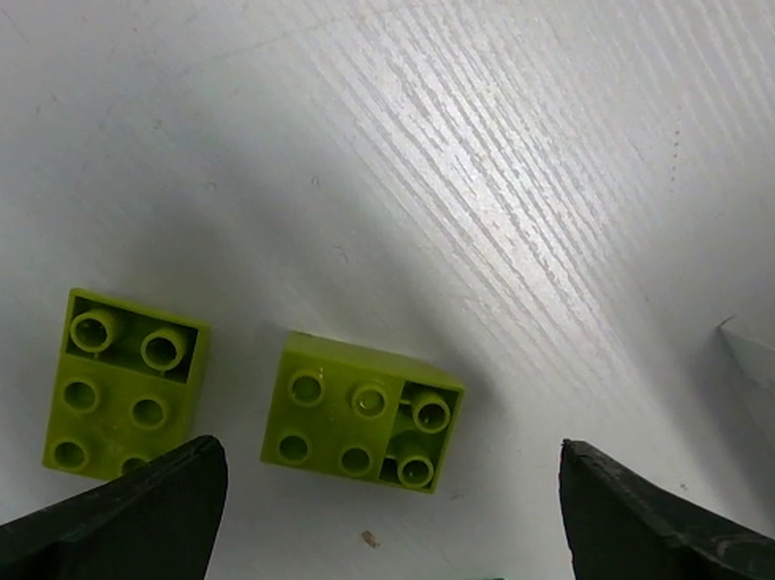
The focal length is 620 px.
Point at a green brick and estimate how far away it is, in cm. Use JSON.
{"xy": [130, 357], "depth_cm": 14.9}
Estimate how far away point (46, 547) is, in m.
0.08
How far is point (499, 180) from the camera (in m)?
0.16
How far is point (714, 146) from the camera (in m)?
0.17
